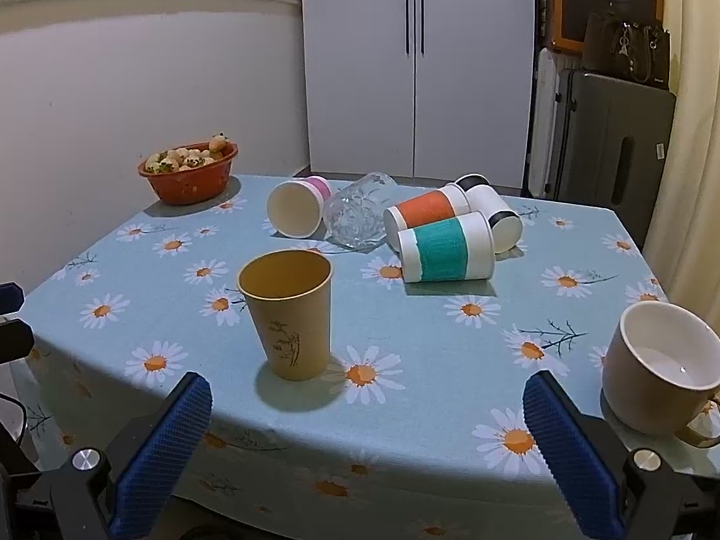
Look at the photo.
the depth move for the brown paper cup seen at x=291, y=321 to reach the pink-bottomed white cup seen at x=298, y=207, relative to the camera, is farther
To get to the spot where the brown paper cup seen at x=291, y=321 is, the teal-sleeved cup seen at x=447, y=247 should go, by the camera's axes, 13.1 cm left, 5.7 cm down and 11.8 cm back.
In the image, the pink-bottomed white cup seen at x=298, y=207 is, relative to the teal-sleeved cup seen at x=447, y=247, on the left.
